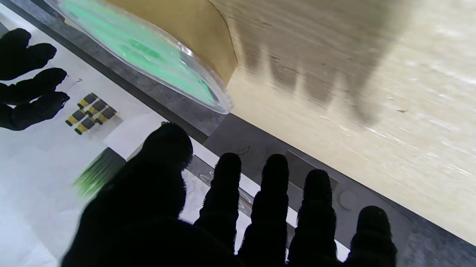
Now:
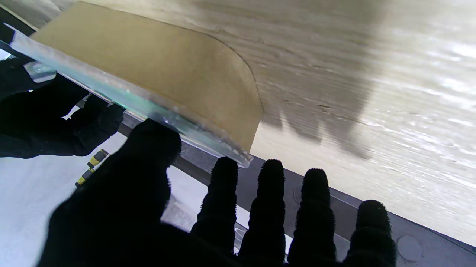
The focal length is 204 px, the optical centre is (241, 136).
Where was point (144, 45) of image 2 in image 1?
out of view
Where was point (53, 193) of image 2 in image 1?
[41, 130]
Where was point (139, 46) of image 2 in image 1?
out of view
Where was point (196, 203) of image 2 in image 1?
hidden
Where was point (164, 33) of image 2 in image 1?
out of view
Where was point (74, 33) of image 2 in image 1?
out of view
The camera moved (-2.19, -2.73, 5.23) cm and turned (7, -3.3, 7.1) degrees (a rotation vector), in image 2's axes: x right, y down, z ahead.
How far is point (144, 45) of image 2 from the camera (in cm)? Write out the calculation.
Same point in image 1: out of view, so can't triangulate
Depth by eye ~ 9.7 cm
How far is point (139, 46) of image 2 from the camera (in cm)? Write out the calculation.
Same point in image 1: out of view, so can't triangulate
Depth by eye ~ 9.6 cm
